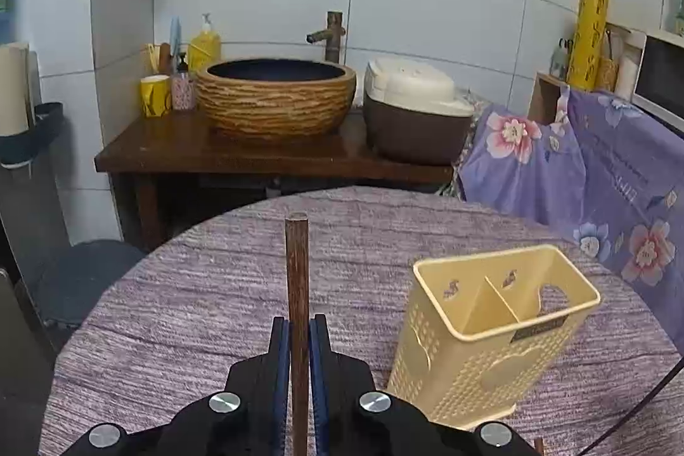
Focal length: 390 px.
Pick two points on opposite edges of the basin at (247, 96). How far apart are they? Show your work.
Real size ≈ 34.6 cm
Edge pixels: (198, 97), (353, 97)
Size in pixels = 353 − 198 = 155 px
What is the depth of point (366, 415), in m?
0.071
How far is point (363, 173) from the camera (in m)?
0.802
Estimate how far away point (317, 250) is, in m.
0.522
